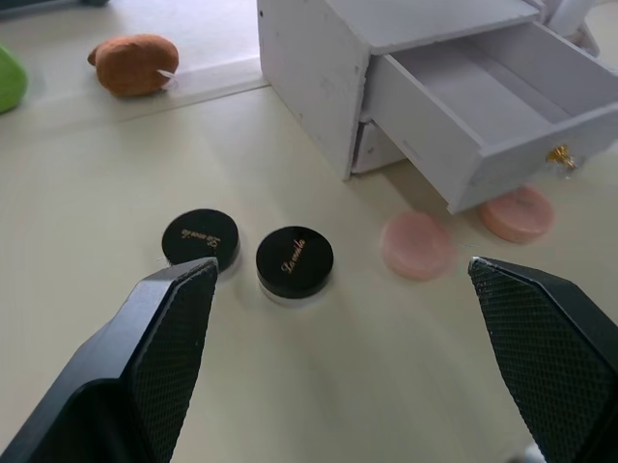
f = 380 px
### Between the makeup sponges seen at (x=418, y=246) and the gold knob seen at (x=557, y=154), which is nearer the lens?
the gold knob

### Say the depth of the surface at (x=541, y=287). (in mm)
around 75 millimeters

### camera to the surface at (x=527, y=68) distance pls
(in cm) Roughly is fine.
around 30 centimeters

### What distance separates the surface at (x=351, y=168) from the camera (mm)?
around 326 millimeters

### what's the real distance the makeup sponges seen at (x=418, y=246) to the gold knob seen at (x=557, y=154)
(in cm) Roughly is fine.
around 11 centimeters

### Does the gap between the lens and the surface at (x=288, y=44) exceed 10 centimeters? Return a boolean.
true

